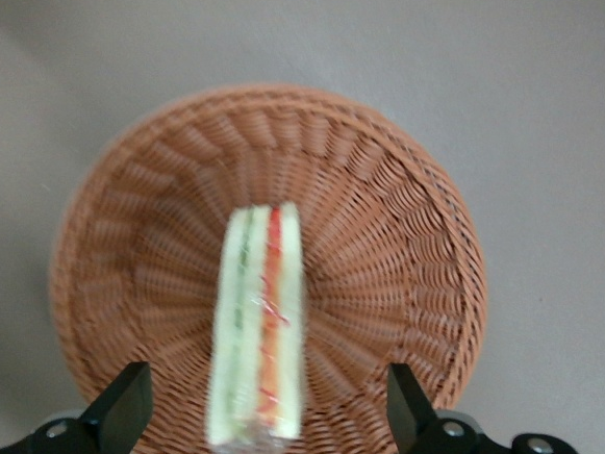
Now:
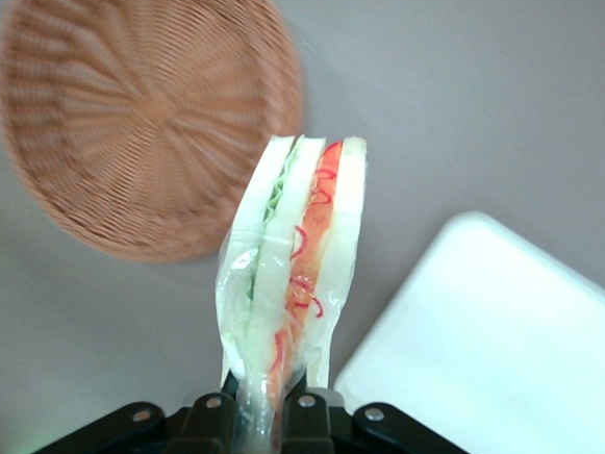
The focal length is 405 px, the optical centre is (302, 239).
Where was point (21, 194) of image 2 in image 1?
[42, 327]
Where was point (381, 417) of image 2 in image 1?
on the gripper
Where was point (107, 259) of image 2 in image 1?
hidden
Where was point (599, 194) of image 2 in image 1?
out of view
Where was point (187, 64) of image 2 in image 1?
[327, 252]
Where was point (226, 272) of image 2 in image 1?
moved
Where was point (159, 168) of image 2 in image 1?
hidden
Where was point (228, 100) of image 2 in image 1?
[362, 309]
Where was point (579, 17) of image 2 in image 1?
out of view
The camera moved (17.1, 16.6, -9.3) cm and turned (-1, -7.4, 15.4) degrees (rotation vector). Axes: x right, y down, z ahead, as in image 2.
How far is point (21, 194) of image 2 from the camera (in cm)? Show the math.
Same point in image 1: (42, 327)
Lens distortion: small
Corrected for the turn = (42, 327) rotated by (1, 7.4, -15.4) degrees = (140, 369)
Disparity in y = 369 - 194 = 175 px
Pixels from centre = 369 - 239 = 130 px
Depth = (focal length × move down - pixels from centre × move ahead) / disparity = (405 × 16.6 - 130 × (-9.3)) / 175 = (6723 - (-1209)) / 175 = 7932 / 175 = 45.3 cm
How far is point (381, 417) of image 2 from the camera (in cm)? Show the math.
Same point in image 1: it moves with the camera, so can't triangulate
Depth ≈ 10.7 cm
